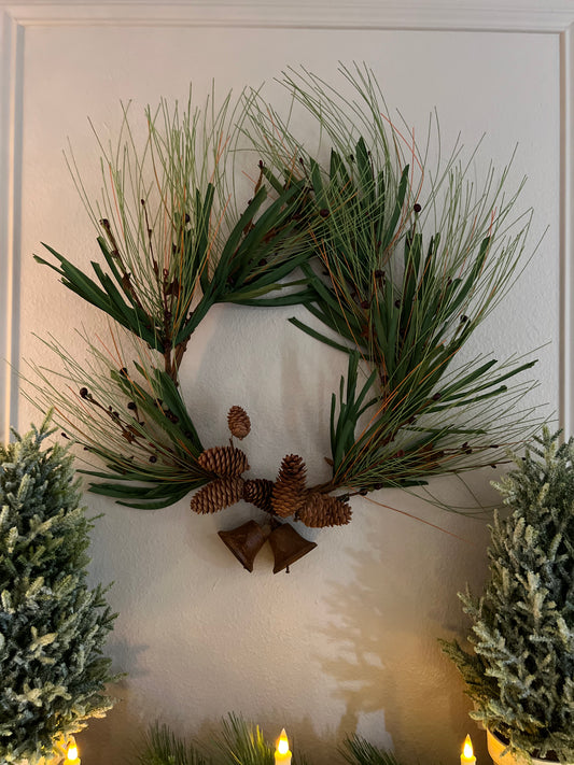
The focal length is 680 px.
(1) Is the pine needle wreath at [348, 282] more than 200 millimetres wide, edge to edge? Write 1 for yes and 0 for no.
Solution: 1
(2) width of the pine cone at [290, 486]? Reply in plain English.
Solution: The pine cone at [290, 486] has a width of 33 millimetres.
(3) Tell me how wide the rusty metal bell at [246, 541] is. Reply in plain English.
Solution: To fit around the rusty metal bell at [246, 541], the fingers should spread 53 millimetres.
(4) dist the pine cone at [290, 486] to the rusty metal bell at [246, 541]? Reply in plain English.
Solution: The real-world distance between the pine cone at [290, 486] and the rusty metal bell at [246, 541] is approximately 82 millimetres.
(5) real length of the pine cone at [290, 486]? Reply in plain English.
Solution: Taking its longest dimension, the pine cone at [290, 486] measures about 71 millimetres.
